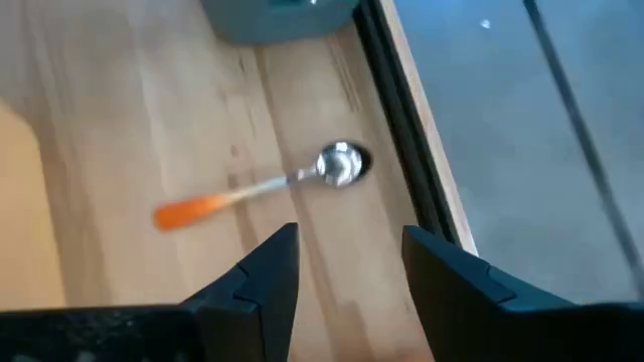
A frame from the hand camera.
### Say someone nudges the orange handle straight toward the middle of the picture. Would it slide left or right?
right

### Would pushing the orange handle toward the gripper mean moving it rightward in the camera's view?
yes

